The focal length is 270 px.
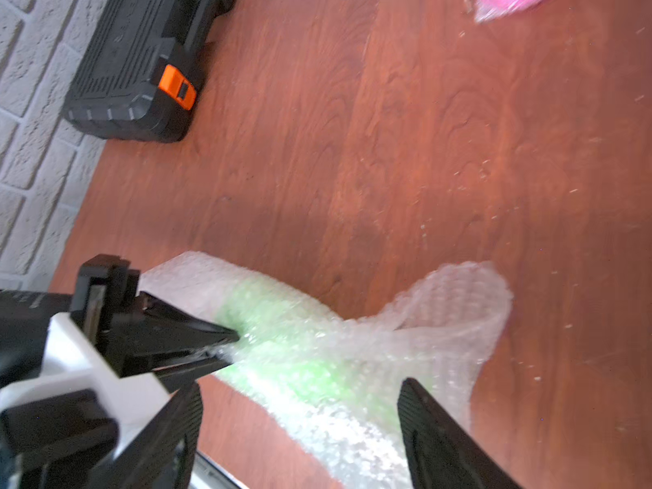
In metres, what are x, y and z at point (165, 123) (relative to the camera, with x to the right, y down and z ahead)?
(-0.239, -0.167, 0.384)

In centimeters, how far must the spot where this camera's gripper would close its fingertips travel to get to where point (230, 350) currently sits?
13.1

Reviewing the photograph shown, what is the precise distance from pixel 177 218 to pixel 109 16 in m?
0.416

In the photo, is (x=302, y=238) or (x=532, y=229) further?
(x=302, y=238)

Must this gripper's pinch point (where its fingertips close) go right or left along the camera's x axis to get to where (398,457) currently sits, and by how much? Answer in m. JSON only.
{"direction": "right", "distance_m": 0.051}

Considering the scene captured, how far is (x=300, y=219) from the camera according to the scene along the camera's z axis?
30.6 cm

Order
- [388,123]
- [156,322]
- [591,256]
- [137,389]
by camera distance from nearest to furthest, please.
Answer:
[137,389]
[156,322]
[591,256]
[388,123]

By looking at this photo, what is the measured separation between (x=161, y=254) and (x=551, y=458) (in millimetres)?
436

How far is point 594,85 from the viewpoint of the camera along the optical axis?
240 mm

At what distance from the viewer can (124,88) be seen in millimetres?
387

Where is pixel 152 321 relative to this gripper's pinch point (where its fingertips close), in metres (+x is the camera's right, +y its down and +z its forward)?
(-0.101, -0.004, 0.067)

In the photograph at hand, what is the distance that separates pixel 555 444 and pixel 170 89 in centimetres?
53.6

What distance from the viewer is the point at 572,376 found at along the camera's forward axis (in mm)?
203

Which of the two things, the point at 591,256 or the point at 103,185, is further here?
the point at 103,185

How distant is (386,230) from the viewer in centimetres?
26.9

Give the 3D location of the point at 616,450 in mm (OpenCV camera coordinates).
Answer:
(178, 119, 188)

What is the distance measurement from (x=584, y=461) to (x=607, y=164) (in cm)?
19.3

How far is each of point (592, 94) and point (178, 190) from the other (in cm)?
46.3

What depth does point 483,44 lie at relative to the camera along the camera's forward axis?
28.1 centimetres

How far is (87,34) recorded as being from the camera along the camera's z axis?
1.637 ft

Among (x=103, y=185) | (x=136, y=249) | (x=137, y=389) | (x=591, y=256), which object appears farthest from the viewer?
(x=103, y=185)

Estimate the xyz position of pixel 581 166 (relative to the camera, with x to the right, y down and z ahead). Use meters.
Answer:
(0.196, -0.056, 0.229)

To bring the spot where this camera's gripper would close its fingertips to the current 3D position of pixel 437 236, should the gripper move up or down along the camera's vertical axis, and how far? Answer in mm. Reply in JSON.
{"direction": "up", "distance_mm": 56}

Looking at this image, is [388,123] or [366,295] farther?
[388,123]

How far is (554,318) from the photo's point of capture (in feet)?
0.699

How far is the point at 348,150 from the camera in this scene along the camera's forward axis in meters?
0.306

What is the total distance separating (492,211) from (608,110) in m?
0.107
